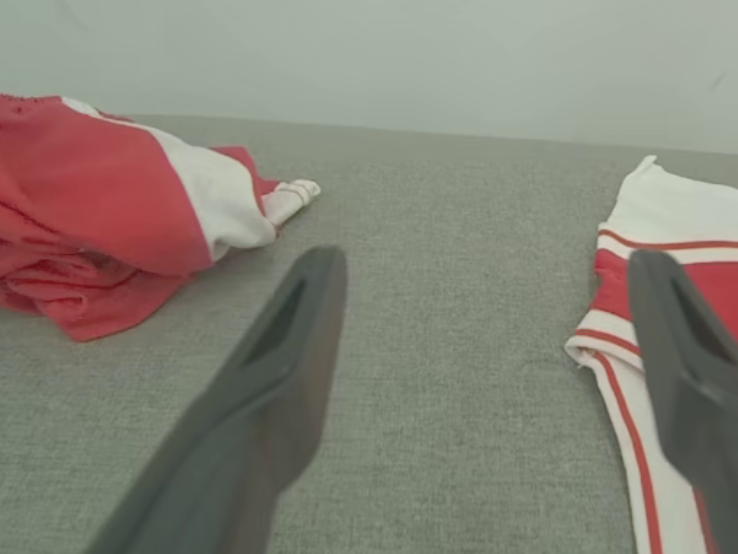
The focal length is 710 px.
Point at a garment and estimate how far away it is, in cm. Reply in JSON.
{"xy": [31, 199], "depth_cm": 26.2}
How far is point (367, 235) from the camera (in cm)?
34.9
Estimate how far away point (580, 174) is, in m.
0.43
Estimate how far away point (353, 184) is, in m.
0.40
